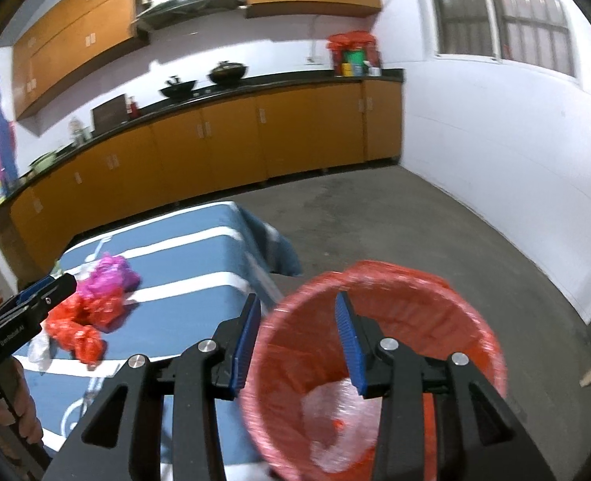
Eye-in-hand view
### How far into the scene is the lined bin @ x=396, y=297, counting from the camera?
Around 300 mm.

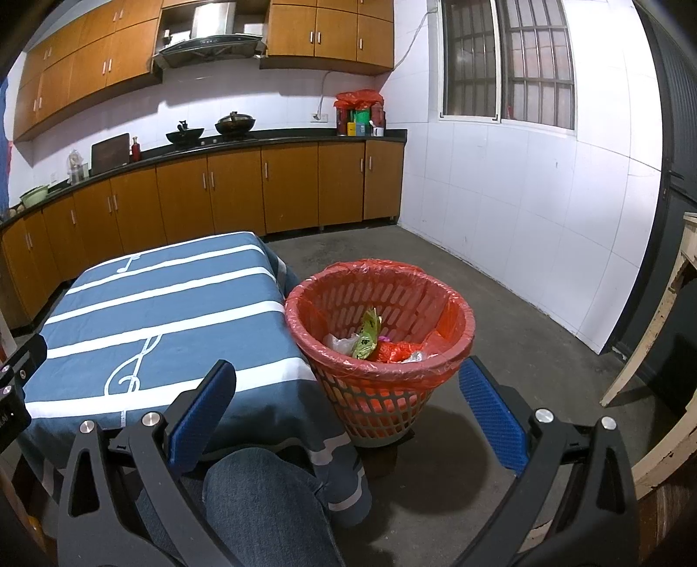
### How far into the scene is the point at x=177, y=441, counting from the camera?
Around 61 mm.

